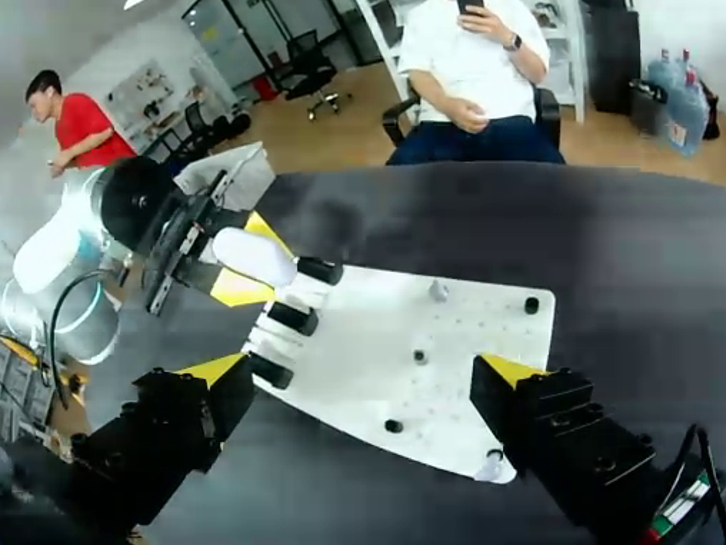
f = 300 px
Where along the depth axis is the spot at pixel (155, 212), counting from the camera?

~7.8 in.

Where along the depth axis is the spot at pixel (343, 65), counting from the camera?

~132.6 in.

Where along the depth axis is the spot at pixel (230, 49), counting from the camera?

~130.4 in.

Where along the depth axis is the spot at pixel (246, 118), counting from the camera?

~139.0 in.

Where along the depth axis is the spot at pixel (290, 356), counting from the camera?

~11.6 in.

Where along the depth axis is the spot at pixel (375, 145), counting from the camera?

~76.9 in.

